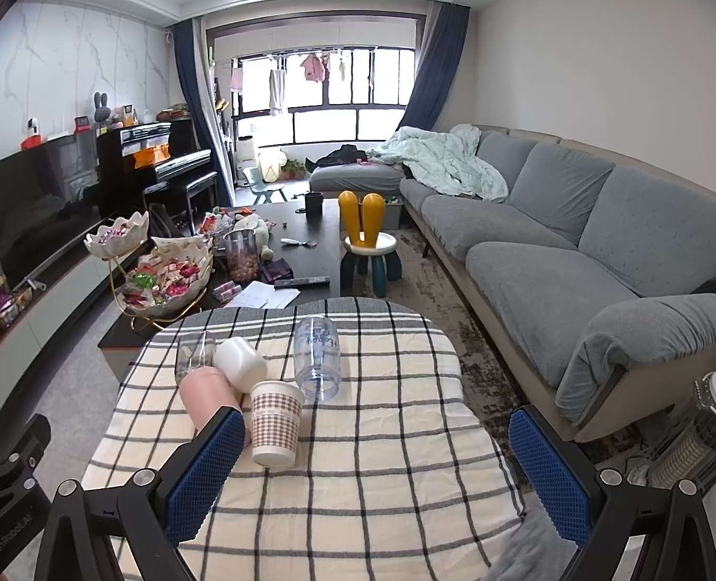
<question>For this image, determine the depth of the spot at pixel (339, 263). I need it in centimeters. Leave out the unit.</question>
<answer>103.1</answer>
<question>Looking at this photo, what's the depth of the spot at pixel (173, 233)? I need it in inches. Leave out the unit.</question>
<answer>90.7</answer>
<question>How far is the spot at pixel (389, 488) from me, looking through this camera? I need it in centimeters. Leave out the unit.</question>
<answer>31.5</answer>
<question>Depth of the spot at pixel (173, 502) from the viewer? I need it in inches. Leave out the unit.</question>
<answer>2.2</answer>
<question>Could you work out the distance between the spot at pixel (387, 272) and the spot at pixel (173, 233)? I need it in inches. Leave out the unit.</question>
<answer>72.0</answer>
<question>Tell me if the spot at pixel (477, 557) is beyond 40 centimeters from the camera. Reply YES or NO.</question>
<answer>NO</answer>
